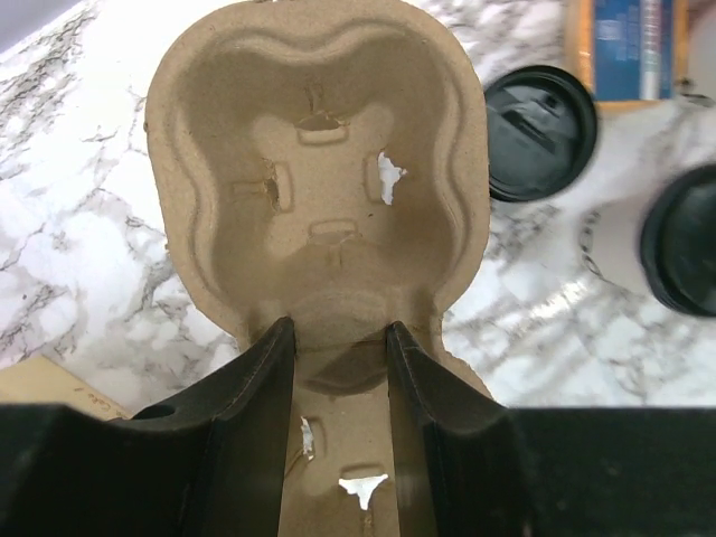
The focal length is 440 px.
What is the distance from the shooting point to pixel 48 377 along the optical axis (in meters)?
0.346

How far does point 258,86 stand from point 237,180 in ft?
0.108

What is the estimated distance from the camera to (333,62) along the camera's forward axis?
13.9 centimetres

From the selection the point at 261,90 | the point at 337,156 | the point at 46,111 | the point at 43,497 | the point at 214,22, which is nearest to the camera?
the point at 43,497

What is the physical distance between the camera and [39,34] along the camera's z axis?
0.337 metres

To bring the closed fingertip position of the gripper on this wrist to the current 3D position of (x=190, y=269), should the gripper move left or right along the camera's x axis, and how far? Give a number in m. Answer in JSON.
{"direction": "left", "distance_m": 0.049}

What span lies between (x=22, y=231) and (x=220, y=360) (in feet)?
0.621

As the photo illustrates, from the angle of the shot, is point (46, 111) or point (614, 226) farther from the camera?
point (46, 111)

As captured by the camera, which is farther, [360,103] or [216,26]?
[360,103]

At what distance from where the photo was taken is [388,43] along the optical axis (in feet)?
0.447

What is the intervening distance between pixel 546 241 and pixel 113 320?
358 mm

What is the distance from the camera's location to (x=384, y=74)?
15.0 cm

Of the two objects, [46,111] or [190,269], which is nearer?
[190,269]

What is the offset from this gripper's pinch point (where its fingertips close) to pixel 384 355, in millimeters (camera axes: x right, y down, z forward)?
(14, 9, 3)

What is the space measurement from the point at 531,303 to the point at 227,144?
0.939 ft

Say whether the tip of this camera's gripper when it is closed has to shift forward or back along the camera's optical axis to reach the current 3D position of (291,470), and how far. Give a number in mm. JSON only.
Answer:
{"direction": "forward", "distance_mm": 41}

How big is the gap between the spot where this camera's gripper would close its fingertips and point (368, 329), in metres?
0.009

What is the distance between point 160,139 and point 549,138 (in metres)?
0.275

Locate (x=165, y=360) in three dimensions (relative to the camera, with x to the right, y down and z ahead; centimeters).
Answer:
(-16.1, 7.1, 35.8)

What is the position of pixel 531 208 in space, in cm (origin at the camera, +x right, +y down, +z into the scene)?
(13.8, -5.3, 35.2)

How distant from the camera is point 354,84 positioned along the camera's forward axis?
0.154 m

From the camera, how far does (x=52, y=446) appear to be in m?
0.036

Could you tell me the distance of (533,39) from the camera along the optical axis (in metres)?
0.342

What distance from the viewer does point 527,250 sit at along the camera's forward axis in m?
0.355

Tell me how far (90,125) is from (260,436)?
1.151 ft

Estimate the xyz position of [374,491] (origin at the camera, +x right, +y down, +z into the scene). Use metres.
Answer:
(0.006, 0.098, 0.195)

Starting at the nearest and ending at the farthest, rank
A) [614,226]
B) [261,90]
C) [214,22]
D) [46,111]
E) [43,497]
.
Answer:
1. [43,497]
2. [214,22]
3. [261,90]
4. [614,226]
5. [46,111]
